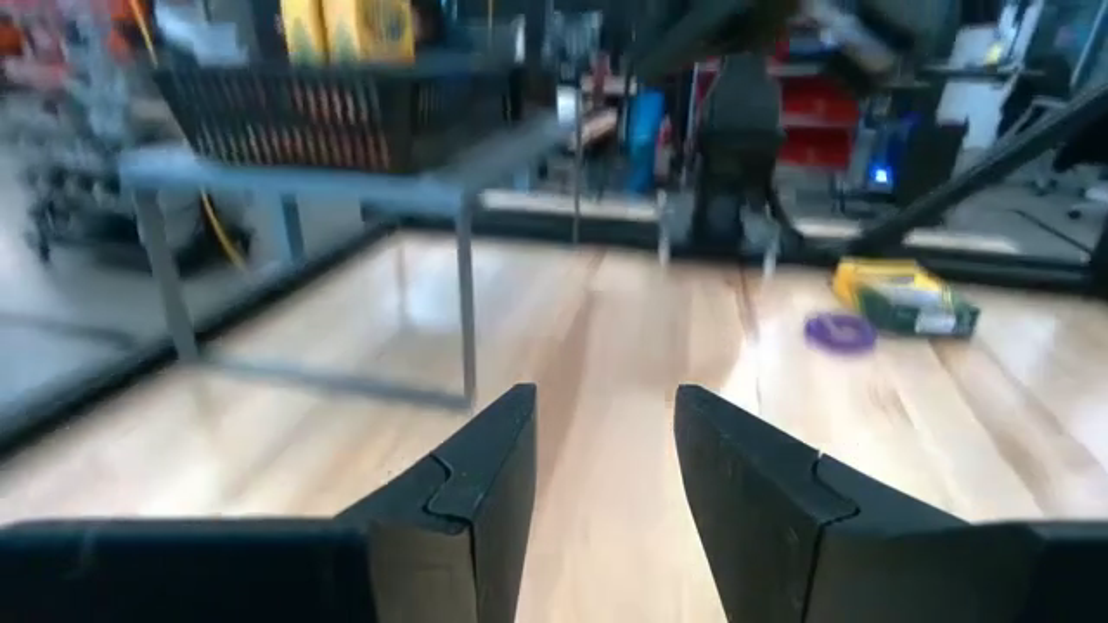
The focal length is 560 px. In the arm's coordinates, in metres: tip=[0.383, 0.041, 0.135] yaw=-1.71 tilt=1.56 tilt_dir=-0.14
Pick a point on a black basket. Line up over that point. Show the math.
Black basket: pixel (367, 118)
Going straight down, the gripper lands: below the image
Error right in the image: about -0.104 m
Error up in the image: about 0.191 m
Image right, in the arm's axes = (cos(yaw), sin(yaw)) = (cos(-1.71), sin(-1.71)) = (-0.139, -0.990)
Image up, in the arm's axes = (-sin(yaw), cos(yaw)) = (0.990, -0.139)
Move = error right * image right + error up * image up = -0.104 * (-0.139, -0.990) + 0.191 * (0.990, -0.139) = (0.204, 0.076) m
New position = tip + move = (0.383, 0.041) + (0.204, 0.076) = (0.587, 0.117) m
Distance to move = sqrt(0.204^2 + 0.076^2) = 0.218 m
Already lined up (within 0.02 m)? 0.218 >= 0.02, so no
